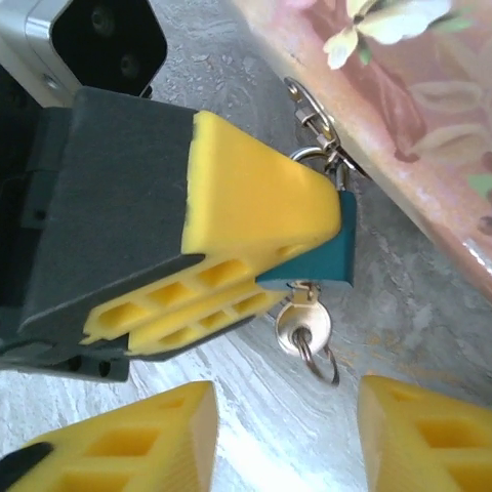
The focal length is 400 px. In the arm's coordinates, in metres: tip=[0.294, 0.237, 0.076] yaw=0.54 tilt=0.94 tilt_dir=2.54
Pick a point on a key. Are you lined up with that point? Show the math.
Key: at (302, 326)
Going straight down, the gripper lands at: (371, 399)
Error right in the picture ≈ 0.004 m
Error up in the picture ≈ 0.016 m
Picture right, in the arm's axes = (cos(yaw), sin(yaw)) = (cos(0.54), sin(0.54)) = (0.858, 0.514)
Picture up, in the arm's axes = (-sin(yaw), cos(yaw)) = (-0.514, 0.858)
Move = error right * picture right + error up * picture up = 0.004 * (0.858, 0.514) + 0.016 * (-0.514, 0.858) = (-0.005, 0.016) m
Target = tip + move = (0.294, 0.237) + (-0.005, 0.016) = (0.289, 0.253) m
Length of the move = sqrt((-0.005)^2 + 0.016^2) = 0.017 m
Lined up (within 0.02 m)? 0.017 < 0.02, so yes
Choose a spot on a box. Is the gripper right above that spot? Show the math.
Box: at (466, 133)
Going straight down, the gripper lands at: (371, 399)
Error right in the picture ≈ 0.049 m
Error up in the picture ≈ 0.049 m
Picture right, in the arm's axes = (cos(yaw), sin(yaw)) = (cos(0.54), sin(0.54)) = (0.858, 0.514)
Picture up, in the arm's axes = (-sin(yaw), cos(yaw)) = (-0.514, 0.858)
Move = error right * picture right + error up * picture up = 0.049 * (0.858, 0.514) + 0.049 * (-0.514, 0.858) = (0.017, 0.067) m
Target = tip + move = (0.294, 0.237) + (0.017, 0.067) = (0.311, 0.304) m
Length of the move = sqrt(0.017^2 + 0.067^2) = 0.069 m
Lined up (within 0.02 m)? 0.069 >= 0.02, so no
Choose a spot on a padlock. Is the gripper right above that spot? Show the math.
Padlock: at (315, 264)
Going straight down, the gripper lands at: (371, 399)
Error right in the picture ≈ 0.010 m (measured in the arm's xy plane; from this camera angle, the point appears left of the landing spot)
Error up in the picture ≈ 0.030 m
Picture right, in the arm's axes = (cos(yaw), sin(yaw)) = (cos(0.54), sin(0.54)) = (0.858, 0.514)
Picture up, in the arm's axes = (-sin(yaw), cos(yaw)) = (-0.514, 0.858)
Move = error right * picture right + error up * picture up = 0.010 * (0.858, 0.514) + 0.030 * (-0.514, 0.858) = (-0.007, 0.031) m
Target = tip + move = (0.294, 0.237) + (-0.007, 0.031) = (0.287, 0.268) m
Length of the move = sqrt((-0.007)^2 + 0.031^2) = 0.032 m
Lined up (within 0.02 m)? 0.032 >= 0.02, so no
